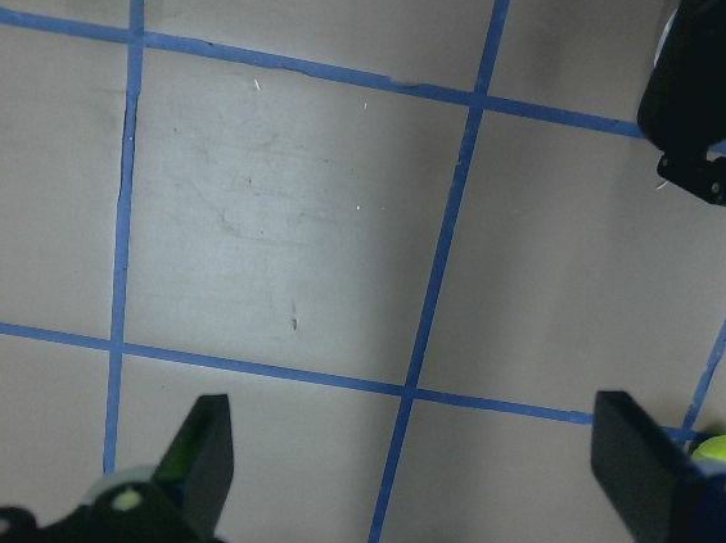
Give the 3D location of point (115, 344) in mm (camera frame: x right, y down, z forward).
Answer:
(-199, 59, 485)

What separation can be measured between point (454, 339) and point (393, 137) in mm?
168

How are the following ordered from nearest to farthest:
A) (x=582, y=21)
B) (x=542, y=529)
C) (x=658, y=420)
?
1. (x=582, y=21)
2. (x=658, y=420)
3. (x=542, y=529)

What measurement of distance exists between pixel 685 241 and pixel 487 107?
0.188 metres

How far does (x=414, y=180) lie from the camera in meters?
0.441

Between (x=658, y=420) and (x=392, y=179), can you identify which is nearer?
(x=392, y=179)

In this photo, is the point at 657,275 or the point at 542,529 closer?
the point at 657,275

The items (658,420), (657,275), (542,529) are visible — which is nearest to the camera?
(657,275)

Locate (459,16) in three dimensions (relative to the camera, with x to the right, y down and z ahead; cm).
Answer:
(6.5, -17.4, 40.4)

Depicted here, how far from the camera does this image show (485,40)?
1.342ft

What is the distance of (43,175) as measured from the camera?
0.439m

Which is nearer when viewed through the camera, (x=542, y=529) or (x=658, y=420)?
(x=658, y=420)

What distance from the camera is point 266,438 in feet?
1.686

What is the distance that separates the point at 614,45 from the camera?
410 mm

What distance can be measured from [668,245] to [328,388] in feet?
0.952

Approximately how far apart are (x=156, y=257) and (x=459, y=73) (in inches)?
10.33

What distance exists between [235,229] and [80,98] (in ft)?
0.460

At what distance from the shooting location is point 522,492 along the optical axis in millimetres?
534

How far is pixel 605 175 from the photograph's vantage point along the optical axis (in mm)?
440

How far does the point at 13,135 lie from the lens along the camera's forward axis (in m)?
0.429

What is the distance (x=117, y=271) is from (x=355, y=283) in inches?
7.20

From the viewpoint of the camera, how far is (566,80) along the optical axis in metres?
0.418

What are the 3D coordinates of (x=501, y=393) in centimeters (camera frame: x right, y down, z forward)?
(11.5, 10.1, 50.0)
